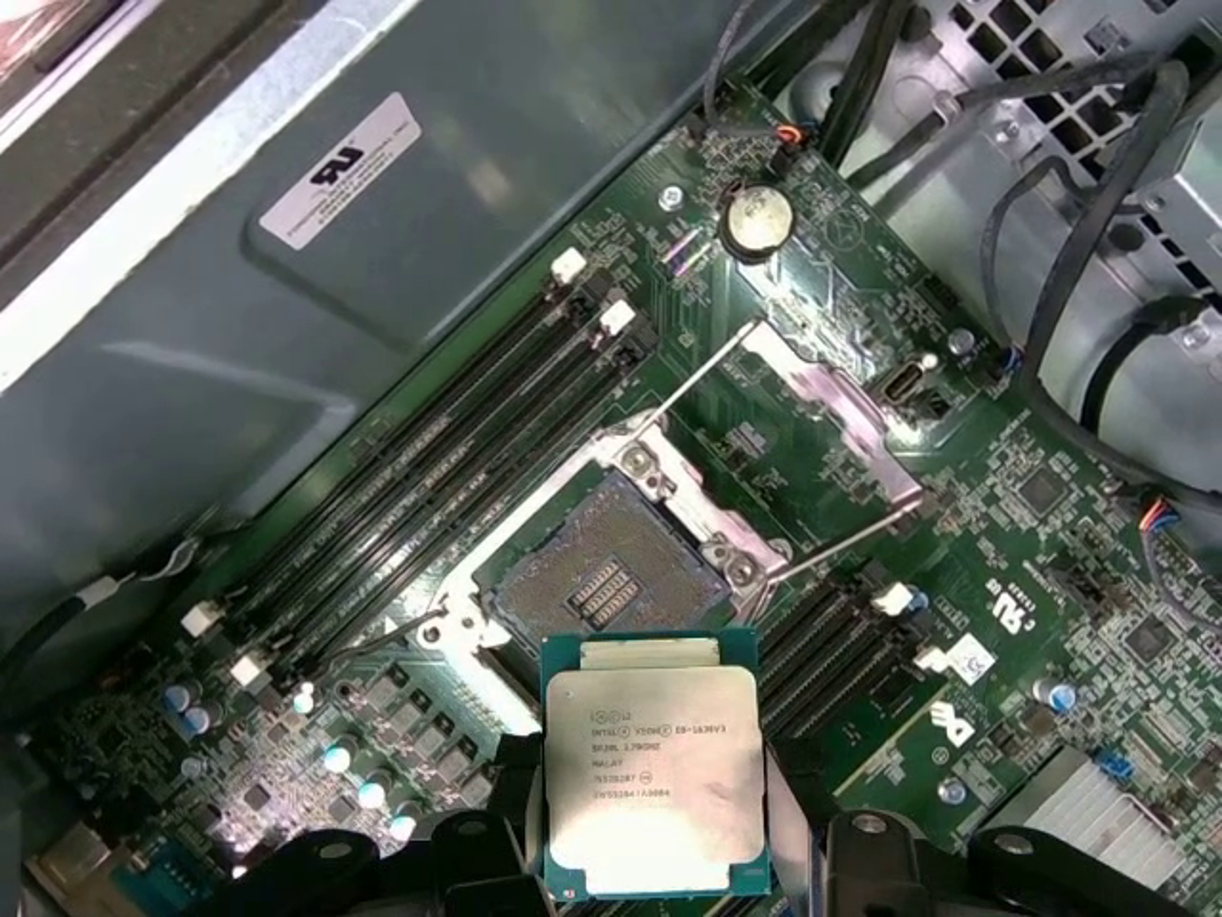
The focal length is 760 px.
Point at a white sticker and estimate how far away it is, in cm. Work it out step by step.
Pixel: (337, 180)
Endpoints: (277, 237), (409, 111)
Apparent span = sqrt((409 - 277)^2 + (237 - 111)^2) = 182 px
Actual span ≈ 3.0 cm
Distance from the camera = focal length * actual span / apparent span = 760 * 3.0 / 182 = 12.5 cm
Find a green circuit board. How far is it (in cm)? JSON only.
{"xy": [1020, 554], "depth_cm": 23.6}
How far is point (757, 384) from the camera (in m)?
0.23
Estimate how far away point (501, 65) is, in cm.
13.3
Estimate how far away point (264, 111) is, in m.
0.09
